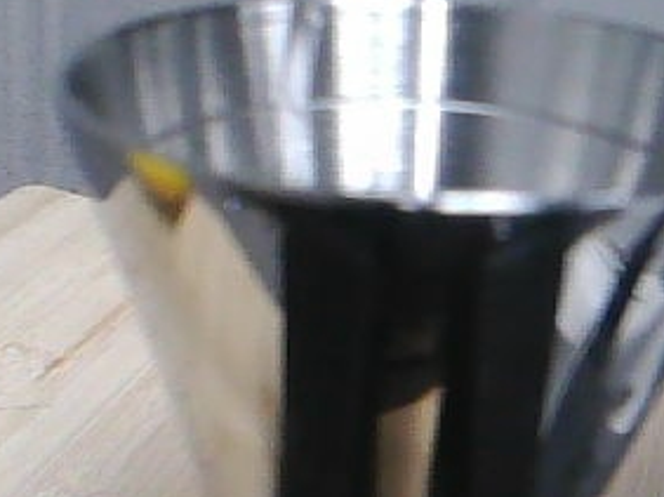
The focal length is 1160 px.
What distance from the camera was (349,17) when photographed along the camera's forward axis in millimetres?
120

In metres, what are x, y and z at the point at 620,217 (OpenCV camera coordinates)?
(0.016, -0.002, 0.064)

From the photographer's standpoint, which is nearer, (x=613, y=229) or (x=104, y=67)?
(x=613, y=229)

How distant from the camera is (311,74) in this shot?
118mm

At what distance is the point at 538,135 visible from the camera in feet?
0.387

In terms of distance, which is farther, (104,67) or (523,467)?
(104,67)

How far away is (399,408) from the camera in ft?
0.218

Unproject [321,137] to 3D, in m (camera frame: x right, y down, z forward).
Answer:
(-0.001, -0.011, 0.114)

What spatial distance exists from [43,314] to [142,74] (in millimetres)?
267

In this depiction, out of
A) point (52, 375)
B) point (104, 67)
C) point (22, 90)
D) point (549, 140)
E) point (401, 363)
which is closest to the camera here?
point (401, 363)

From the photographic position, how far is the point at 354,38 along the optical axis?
0.119 m

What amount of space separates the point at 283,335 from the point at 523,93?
6.0 cm

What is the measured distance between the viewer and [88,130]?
0.078 m

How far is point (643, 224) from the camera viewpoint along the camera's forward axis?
6.6 cm

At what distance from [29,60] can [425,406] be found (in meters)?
0.575

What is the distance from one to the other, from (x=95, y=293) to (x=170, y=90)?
274 millimetres

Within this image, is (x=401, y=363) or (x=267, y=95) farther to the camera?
(x=267, y=95)

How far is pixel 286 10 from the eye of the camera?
0.380ft

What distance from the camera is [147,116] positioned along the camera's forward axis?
0.095 metres

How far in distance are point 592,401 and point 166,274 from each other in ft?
0.092

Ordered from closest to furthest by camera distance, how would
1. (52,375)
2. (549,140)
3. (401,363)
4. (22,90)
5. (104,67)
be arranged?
(401,363)
(104,67)
(549,140)
(52,375)
(22,90)

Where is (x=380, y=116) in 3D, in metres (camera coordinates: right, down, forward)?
(0.005, -0.014, 0.121)

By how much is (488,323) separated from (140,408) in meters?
0.260
